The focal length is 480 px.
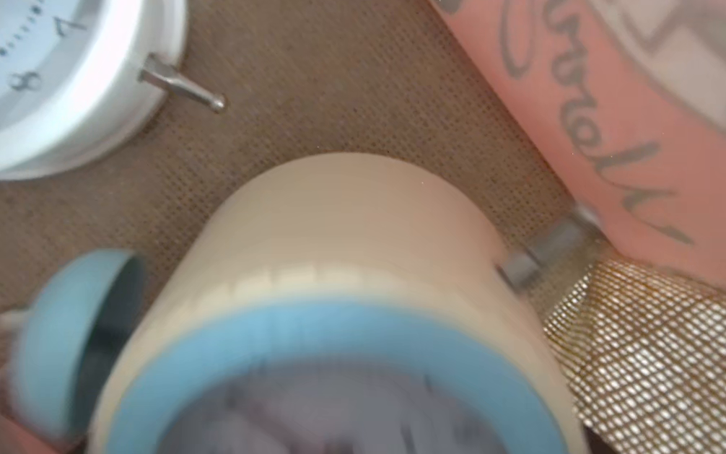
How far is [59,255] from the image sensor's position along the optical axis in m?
0.124

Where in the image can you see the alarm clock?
(324,239)

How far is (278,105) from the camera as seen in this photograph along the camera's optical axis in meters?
0.129

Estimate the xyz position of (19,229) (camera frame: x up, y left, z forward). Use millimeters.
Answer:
(0, 86, 120)

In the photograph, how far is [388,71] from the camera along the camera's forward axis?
0.441ft

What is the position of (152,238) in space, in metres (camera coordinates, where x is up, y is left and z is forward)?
(-0.002, 0.056, 0.130)

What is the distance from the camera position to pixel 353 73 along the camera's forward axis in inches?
5.20

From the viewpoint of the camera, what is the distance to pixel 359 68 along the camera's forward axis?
132 millimetres

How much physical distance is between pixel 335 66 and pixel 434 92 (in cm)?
3.0

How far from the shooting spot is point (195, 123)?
0.125 m

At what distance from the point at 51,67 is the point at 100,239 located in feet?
0.168

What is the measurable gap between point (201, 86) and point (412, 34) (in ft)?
0.195

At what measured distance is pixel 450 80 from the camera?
0.139m

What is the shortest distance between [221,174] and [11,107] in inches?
2.01

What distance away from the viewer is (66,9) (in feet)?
0.272
